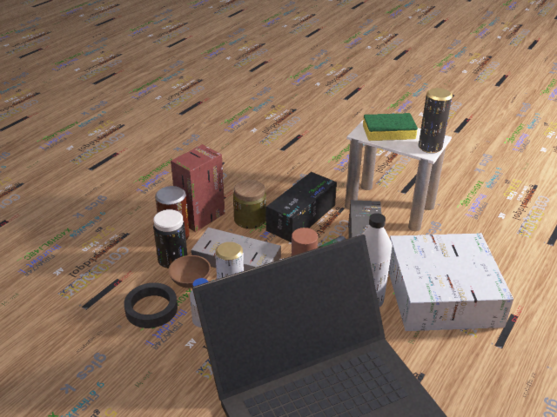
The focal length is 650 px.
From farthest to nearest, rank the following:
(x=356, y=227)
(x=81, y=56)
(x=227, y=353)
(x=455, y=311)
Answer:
(x=81, y=56), (x=356, y=227), (x=455, y=311), (x=227, y=353)

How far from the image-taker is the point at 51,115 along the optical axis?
1944 mm

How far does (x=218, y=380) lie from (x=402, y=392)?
320 mm

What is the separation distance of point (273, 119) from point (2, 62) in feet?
3.30

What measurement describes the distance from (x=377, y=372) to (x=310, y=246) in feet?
1.03

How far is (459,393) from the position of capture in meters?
1.15

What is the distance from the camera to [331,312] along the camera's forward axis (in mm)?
1188

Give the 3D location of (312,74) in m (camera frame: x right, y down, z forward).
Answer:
(0.115, -0.450, 2.185)

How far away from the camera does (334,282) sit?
1.19 m

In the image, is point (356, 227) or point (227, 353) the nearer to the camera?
point (227, 353)

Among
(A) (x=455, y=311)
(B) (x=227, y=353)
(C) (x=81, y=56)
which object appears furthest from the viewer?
(C) (x=81, y=56)

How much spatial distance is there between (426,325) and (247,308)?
368 millimetres

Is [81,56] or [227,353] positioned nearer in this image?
[227,353]

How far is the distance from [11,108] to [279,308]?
125.4 centimetres

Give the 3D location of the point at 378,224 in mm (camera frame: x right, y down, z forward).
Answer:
(184, 30, 1204)

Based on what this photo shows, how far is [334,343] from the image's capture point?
1195 mm

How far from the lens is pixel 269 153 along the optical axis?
178.3 cm

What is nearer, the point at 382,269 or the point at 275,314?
the point at 275,314

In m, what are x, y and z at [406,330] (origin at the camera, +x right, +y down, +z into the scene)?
(0.248, 0.237, 1.264)

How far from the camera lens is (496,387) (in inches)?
45.68

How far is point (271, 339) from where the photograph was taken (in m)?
1.15

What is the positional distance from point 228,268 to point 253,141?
0.66 meters

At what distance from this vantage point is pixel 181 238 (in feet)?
4.48
